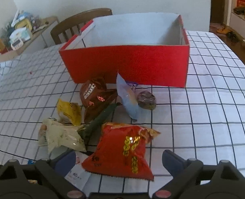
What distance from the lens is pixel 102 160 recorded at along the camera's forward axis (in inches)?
7.51

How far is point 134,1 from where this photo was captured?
3.214 feet

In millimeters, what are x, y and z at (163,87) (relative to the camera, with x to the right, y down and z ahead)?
(92, -27, 325)

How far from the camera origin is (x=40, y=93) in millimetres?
402

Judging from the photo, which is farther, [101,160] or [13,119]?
[13,119]

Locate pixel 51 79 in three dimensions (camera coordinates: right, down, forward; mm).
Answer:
(-226, -66, 435)

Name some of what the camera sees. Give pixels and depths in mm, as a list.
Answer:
- checked bench (213, 110): 263 mm
- empty red box (128, 64): 298 mm

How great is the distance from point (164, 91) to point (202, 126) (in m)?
0.11

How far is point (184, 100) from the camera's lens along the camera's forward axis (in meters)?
0.29

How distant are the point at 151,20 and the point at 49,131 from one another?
0.40 metres

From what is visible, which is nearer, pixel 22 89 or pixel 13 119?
pixel 13 119

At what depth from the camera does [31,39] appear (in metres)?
0.80

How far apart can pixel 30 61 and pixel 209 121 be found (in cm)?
73.0

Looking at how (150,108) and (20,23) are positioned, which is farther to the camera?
(20,23)

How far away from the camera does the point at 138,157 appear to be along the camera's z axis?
0.18m

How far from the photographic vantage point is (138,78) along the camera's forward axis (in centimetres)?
32.7

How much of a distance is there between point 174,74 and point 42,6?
1.30 metres

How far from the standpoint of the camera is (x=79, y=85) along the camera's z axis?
384 millimetres
